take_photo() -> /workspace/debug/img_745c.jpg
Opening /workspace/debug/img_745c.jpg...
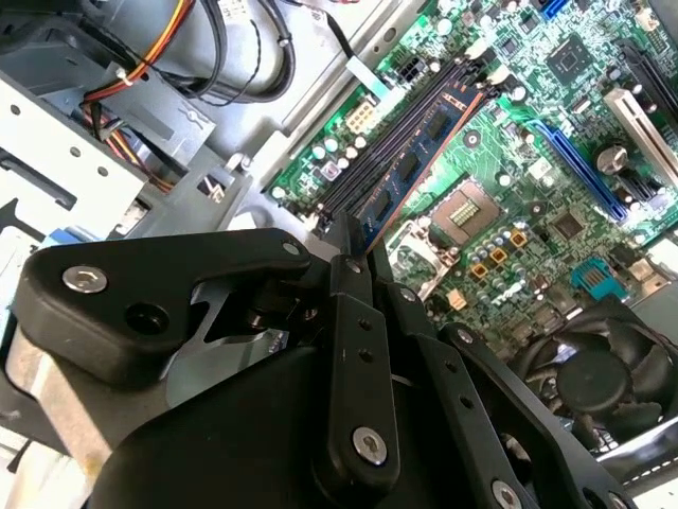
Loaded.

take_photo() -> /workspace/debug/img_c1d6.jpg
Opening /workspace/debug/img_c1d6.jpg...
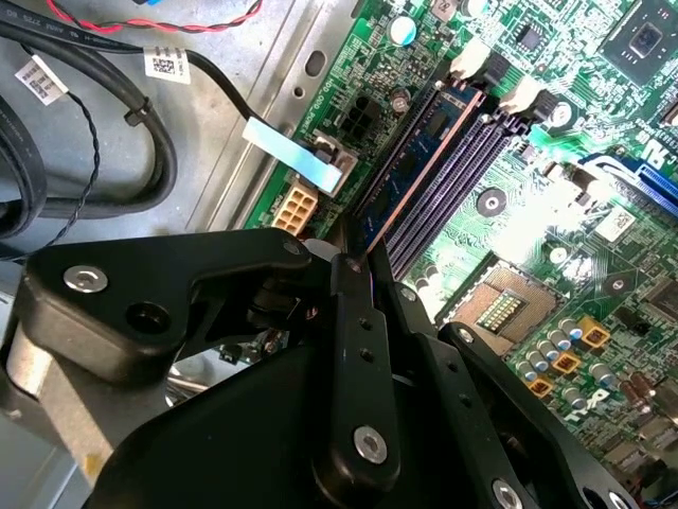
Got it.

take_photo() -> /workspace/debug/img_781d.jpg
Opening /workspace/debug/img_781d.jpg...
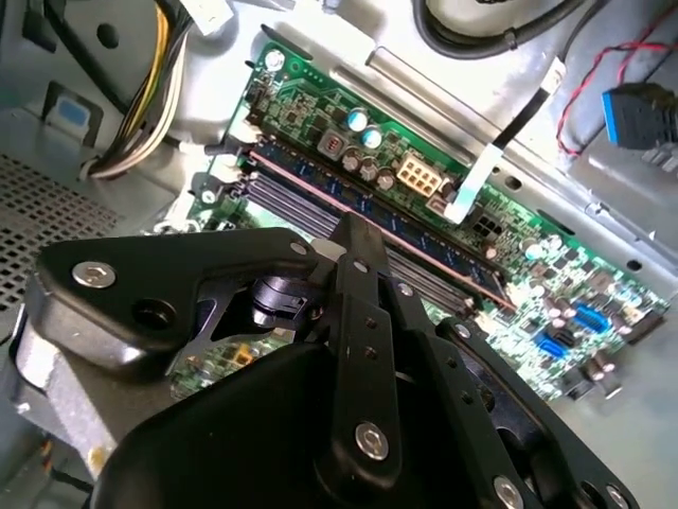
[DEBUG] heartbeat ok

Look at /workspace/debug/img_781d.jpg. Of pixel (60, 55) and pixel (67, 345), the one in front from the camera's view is pixel (67, 345).
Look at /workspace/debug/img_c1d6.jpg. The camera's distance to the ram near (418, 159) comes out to 0.137 metres.
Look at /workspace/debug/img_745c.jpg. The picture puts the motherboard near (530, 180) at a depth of 0.296 metres.
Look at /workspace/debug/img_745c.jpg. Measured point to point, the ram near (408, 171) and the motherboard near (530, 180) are 0.194 metres apart.
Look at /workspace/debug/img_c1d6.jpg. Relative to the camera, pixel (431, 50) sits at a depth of 0.141 metres.
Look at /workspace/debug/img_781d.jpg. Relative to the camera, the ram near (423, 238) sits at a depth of 0.193 metres.
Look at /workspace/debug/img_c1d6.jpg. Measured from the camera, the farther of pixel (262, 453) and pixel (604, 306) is pixel (604, 306).
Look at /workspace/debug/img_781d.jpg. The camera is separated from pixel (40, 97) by 0.201 metres.
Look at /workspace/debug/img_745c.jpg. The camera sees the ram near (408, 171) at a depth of 0.140 metres.
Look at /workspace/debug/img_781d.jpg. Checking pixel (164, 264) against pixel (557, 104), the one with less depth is pixel (164, 264).
